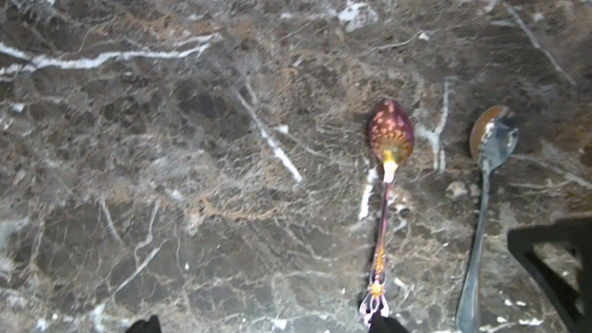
To shift the view from the iridescent spoon @ [389, 124] toward the silver spoon @ [493, 138], should the camera pan left or right?
right
During a left-to-right gripper sweep in the camera's view, is the iridescent spoon @ [389, 124] reached before or after the gripper's present spot?
after
